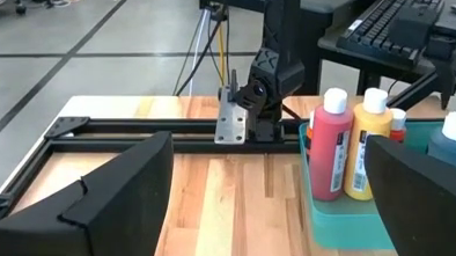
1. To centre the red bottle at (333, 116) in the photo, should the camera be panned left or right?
right
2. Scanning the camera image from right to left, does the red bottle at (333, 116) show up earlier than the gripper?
yes
